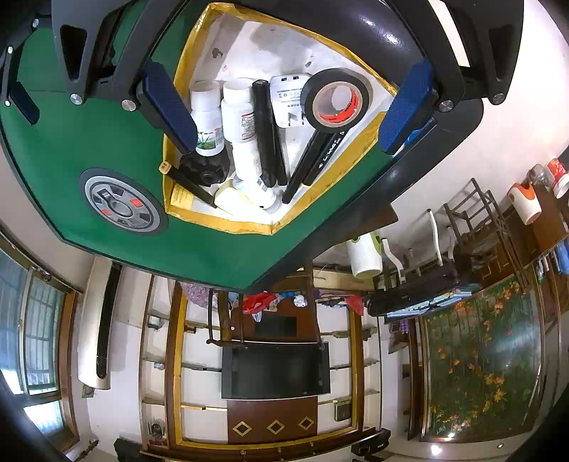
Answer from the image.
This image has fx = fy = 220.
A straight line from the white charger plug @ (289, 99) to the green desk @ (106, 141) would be 10.7 in long.
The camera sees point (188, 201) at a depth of 11.5 in.
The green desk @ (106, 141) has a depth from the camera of 8.8 in.
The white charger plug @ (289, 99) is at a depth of 7.0 in.
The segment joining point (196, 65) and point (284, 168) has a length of 6.3 in.
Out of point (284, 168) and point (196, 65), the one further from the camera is point (284, 168).
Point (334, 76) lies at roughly 5.8 in from the camera.
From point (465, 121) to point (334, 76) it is 7.8 in.
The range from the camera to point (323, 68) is 6.6 in.
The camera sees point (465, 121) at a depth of 7.6 in.
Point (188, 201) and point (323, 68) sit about 9.6 in from each other.
